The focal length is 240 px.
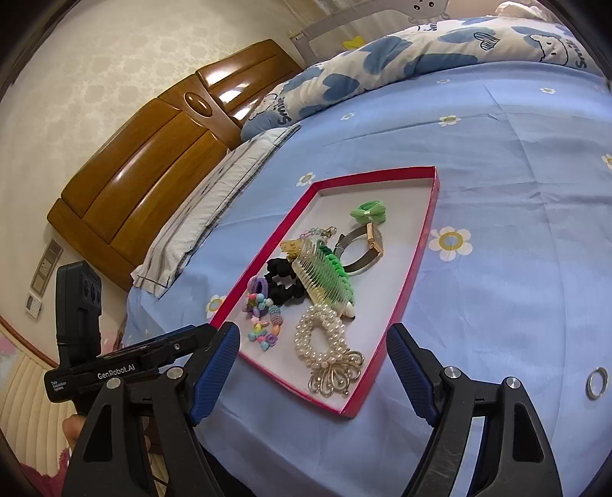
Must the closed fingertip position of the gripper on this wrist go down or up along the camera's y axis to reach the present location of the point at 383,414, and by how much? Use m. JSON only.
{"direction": "down", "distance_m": 0.074}

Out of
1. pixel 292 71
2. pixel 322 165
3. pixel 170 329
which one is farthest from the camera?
pixel 292 71

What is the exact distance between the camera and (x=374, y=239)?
0.765 ft

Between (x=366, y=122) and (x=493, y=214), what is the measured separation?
1.425ft

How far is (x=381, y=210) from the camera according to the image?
26.5 centimetres

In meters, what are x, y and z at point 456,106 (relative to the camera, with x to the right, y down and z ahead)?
(0.303, -0.326, 0.340)

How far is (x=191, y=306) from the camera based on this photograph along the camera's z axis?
392 millimetres

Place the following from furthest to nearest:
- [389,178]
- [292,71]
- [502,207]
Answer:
1. [292,71]
2. [389,178]
3. [502,207]

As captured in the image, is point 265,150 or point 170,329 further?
point 265,150

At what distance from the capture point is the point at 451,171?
25.9 centimetres

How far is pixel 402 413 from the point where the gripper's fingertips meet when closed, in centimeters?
9.6

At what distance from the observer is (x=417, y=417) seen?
12.6 cm

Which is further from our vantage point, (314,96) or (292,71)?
(292,71)

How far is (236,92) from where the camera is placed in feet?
3.34

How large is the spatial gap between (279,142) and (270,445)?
0.84 meters

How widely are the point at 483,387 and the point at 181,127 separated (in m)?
1.25

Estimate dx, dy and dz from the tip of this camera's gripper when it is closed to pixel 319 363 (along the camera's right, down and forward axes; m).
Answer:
(0.006, 0.048, 0.055)

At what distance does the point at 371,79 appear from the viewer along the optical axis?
0.63 meters

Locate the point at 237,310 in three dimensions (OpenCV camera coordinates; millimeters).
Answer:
(-100, 65, 303)

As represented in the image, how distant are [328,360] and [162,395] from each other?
14.4 centimetres

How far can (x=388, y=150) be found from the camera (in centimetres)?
37.3

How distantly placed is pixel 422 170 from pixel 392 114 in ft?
1.02

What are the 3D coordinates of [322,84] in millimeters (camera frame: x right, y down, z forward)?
(42, -681, 712)

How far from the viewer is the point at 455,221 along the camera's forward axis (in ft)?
0.70

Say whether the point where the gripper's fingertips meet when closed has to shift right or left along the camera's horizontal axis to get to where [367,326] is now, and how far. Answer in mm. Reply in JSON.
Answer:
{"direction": "right", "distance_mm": 49}

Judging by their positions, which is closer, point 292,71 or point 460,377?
point 460,377

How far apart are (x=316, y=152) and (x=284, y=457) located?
0.58 m
